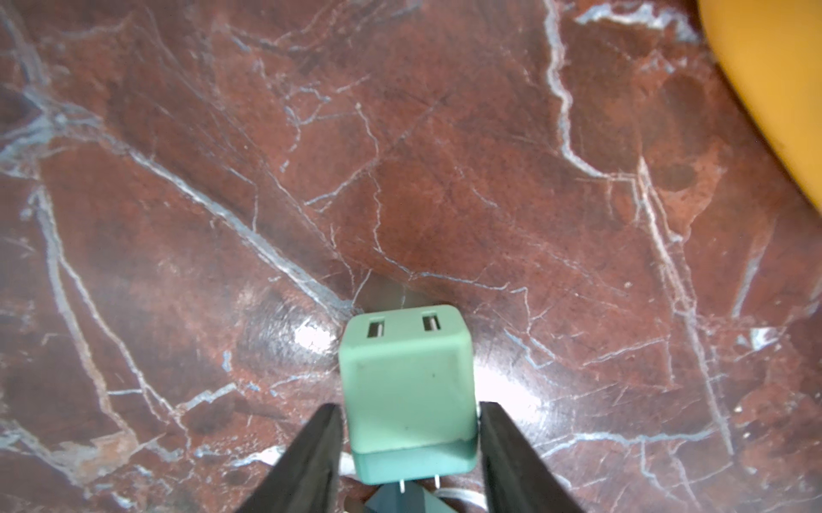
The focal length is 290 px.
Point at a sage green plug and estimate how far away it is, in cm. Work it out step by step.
Pixel: (406, 355)
Edges: (345, 402), (473, 386)
Apparent span = √((473 - 345)² + (402 - 386)²) = 129 px
True span ≈ 3.8 cm
Depth = focal length × true span / apparent span = 290 × 3.8 / 129 = 8.5 cm
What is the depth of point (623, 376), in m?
0.118
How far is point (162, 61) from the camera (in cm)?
8.3
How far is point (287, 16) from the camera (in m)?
0.082
